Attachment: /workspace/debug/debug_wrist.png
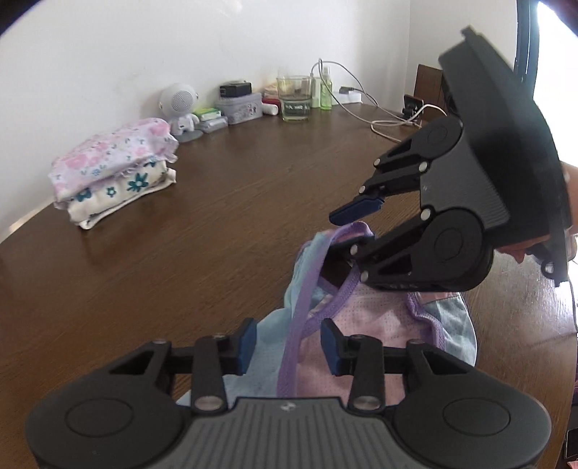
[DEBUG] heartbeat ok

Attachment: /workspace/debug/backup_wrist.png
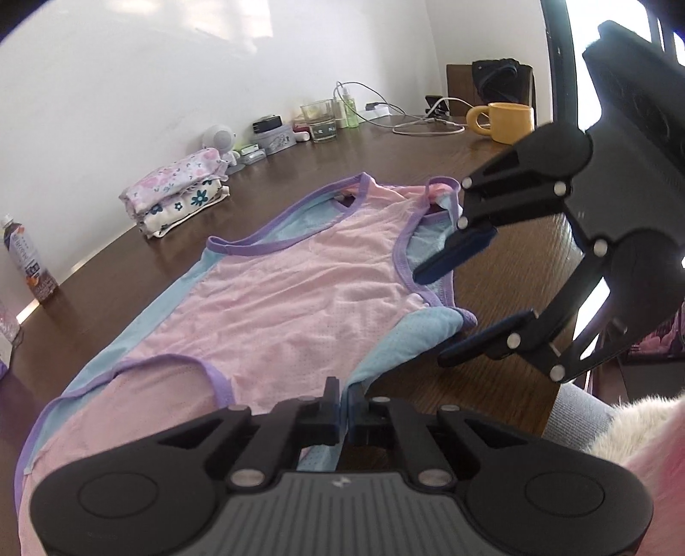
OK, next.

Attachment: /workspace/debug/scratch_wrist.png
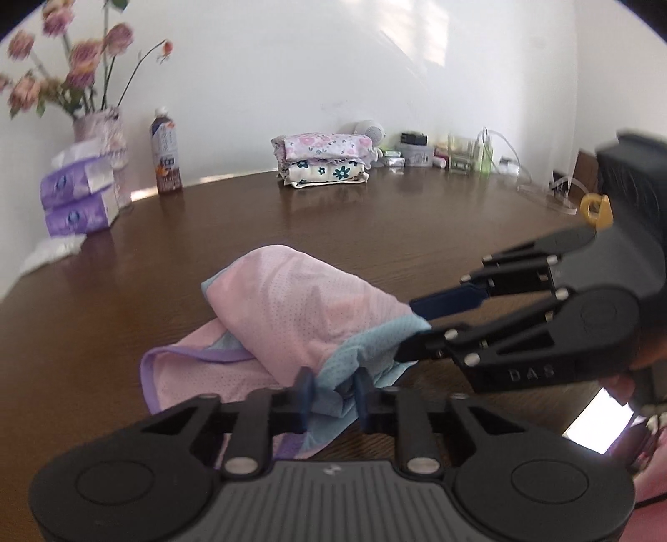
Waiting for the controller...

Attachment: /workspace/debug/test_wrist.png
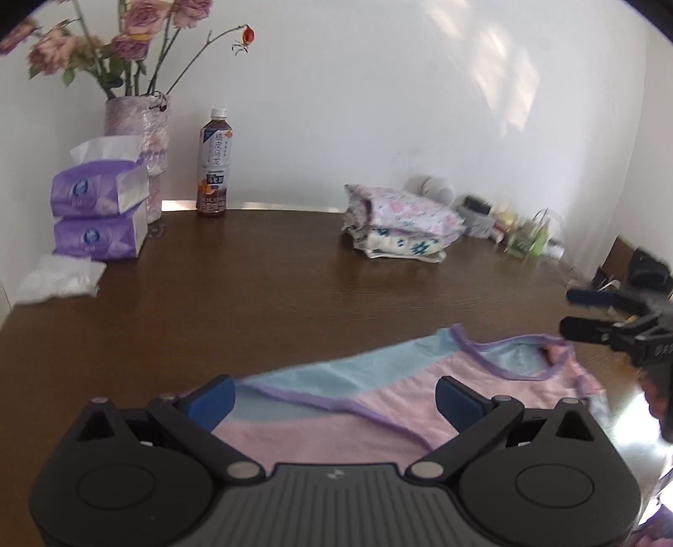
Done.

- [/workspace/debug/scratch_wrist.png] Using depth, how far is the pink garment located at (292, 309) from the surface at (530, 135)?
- 55.3 inches
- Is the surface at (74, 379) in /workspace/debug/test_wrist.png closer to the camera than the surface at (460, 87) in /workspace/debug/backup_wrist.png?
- Yes
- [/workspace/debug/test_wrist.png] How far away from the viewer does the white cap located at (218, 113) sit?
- 18.2 inches
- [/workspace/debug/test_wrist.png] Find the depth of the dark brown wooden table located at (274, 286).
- 15.8 inches
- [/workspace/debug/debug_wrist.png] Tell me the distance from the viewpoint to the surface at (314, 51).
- 26.6 inches
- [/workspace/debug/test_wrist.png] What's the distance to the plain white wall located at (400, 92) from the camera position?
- 22.9 inches
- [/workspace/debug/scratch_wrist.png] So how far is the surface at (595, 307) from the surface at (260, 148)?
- 31.3 inches
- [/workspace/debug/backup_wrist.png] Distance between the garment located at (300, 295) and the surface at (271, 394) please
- 3.8 inches
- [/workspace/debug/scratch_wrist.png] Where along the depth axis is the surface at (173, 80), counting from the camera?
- 20.6 inches
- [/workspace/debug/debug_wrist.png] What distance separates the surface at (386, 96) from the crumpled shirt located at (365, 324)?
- 51.4 inches
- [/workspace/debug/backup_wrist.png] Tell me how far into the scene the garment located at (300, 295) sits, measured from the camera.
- 10.3 inches
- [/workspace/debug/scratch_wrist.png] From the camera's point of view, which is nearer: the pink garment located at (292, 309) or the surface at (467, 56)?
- The pink garment located at (292, 309)
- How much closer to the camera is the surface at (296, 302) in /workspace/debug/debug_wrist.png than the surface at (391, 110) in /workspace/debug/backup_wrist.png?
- 28.7 inches
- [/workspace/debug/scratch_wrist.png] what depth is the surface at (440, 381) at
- 7.6 inches
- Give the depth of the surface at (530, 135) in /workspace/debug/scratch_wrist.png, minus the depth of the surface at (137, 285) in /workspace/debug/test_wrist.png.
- 25.8 inches
